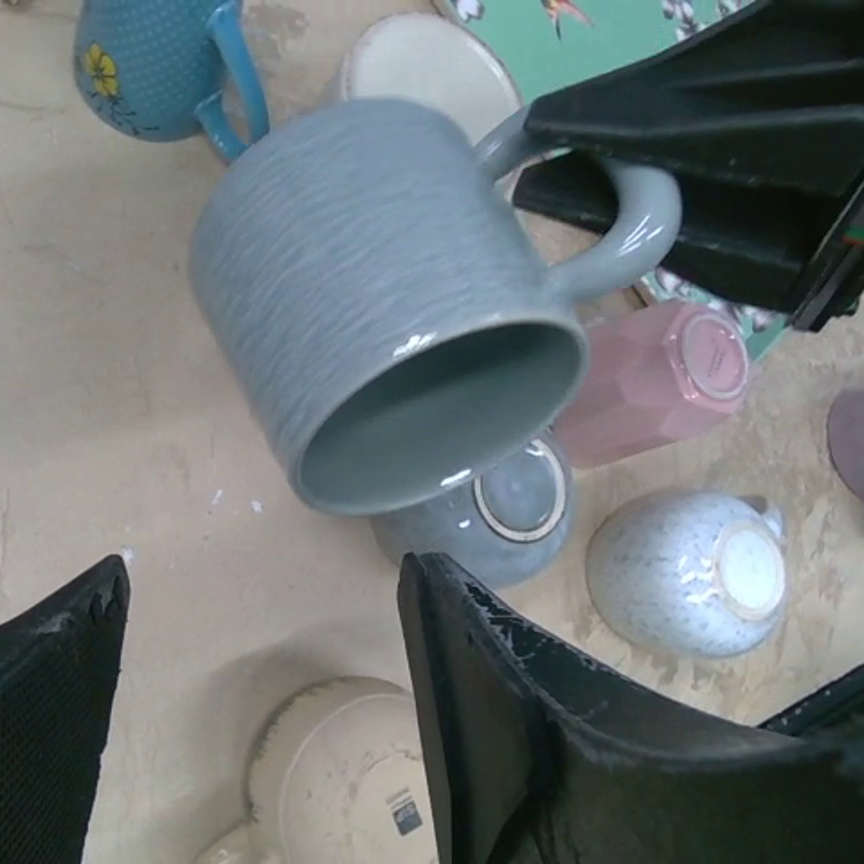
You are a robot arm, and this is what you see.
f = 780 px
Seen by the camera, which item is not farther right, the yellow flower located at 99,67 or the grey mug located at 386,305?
The yellow flower.

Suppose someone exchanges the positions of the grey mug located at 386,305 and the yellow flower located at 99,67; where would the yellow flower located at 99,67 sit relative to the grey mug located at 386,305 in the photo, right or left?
Right.

